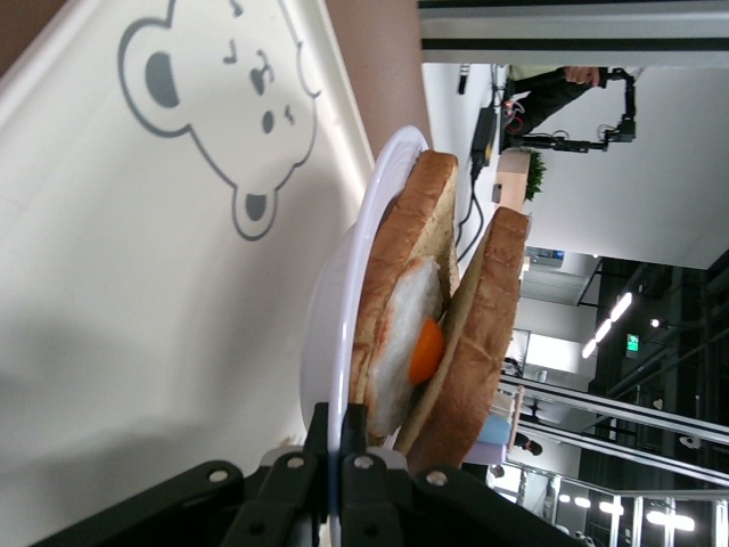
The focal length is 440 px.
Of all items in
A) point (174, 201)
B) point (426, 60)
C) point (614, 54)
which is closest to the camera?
point (174, 201)

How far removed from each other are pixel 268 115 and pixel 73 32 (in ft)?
0.310

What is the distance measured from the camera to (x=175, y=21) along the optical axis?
147 millimetres

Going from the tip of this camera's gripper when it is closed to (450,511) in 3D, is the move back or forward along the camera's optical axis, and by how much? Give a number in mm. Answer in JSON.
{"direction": "back", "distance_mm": 64}

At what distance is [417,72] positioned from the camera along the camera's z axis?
1.231 feet

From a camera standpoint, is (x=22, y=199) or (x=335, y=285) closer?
(x=22, y=199)

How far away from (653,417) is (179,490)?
139.5 centimetres

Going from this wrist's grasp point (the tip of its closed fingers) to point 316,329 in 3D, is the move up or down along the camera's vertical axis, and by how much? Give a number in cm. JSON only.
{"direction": "up", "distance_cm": 4.2}

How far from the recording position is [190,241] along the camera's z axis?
0.171 metres

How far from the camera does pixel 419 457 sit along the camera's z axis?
0.569ft

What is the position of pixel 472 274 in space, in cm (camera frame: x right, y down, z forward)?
(5.4, -0.2, 22.8)

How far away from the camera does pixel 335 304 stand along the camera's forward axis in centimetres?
16.6

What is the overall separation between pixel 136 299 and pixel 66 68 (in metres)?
0.071

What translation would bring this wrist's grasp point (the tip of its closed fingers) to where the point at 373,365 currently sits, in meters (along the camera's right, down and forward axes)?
(0.012, -0.027, 0.013)

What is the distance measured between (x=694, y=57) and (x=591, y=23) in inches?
2.87

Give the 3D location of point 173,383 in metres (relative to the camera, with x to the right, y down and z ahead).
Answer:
(-0.077, 0.042, 0.174)

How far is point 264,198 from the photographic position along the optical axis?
213 mm

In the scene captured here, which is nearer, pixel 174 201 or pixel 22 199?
pixel 22 199

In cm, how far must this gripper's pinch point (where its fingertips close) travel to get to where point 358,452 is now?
4.0

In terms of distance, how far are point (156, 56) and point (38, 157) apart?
5.3cm

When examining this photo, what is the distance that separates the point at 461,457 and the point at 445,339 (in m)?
0.063

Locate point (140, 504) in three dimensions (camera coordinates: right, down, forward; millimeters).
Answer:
(-53, 52, 101)

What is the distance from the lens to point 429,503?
10.5 cm

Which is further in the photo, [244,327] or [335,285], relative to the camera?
[244,327]

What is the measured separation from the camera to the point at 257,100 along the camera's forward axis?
196 millimetres

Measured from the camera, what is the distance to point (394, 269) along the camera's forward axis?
7.27 inches

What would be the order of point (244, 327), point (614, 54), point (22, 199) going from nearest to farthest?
point (22, 199), point (244, 327), point (614, 54)
